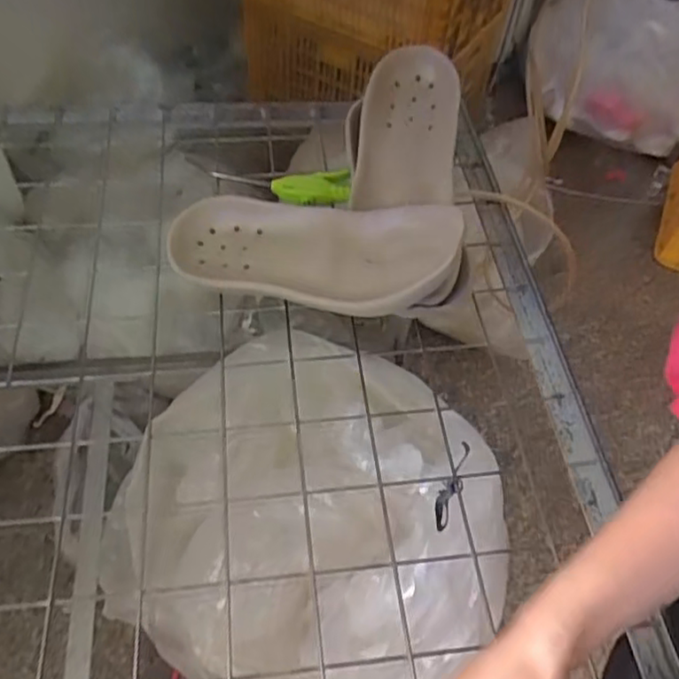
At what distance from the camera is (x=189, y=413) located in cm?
99.4

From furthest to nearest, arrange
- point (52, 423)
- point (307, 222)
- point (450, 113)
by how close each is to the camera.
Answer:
point (52, 423) → point (450, 113) → point (307, 222)

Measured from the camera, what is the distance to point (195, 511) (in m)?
1.019

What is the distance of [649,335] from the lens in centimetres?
161.2

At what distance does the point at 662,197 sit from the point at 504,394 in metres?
0.838

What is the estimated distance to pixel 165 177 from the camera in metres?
0.806

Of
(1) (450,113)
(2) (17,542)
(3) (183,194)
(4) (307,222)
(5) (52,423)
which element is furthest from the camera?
(5) (52,423)

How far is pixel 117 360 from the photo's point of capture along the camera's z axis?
130.3 cm

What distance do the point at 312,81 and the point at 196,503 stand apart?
158.0cm

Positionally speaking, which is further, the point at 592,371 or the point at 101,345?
the point at 592,371

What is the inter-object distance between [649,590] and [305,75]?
6.708ft

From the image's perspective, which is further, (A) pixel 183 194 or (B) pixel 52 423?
(B) pixel 52 423

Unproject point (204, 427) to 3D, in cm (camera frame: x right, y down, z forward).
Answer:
(-20.7, 13.5, 99.8)

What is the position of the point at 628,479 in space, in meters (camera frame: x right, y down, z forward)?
(0.614, 0.296, 1.383)

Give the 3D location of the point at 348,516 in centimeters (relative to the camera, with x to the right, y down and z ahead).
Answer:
(1.2, 22.0, 81.0)

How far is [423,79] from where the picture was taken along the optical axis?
715 mm

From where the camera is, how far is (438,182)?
0.776m

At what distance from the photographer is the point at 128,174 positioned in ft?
4.918

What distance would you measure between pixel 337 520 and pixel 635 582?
0.496 metres

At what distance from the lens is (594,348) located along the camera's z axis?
1571 millimetres

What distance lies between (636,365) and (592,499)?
1.137 metres

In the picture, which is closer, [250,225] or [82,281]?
[250,225]

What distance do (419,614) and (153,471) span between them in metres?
0.462
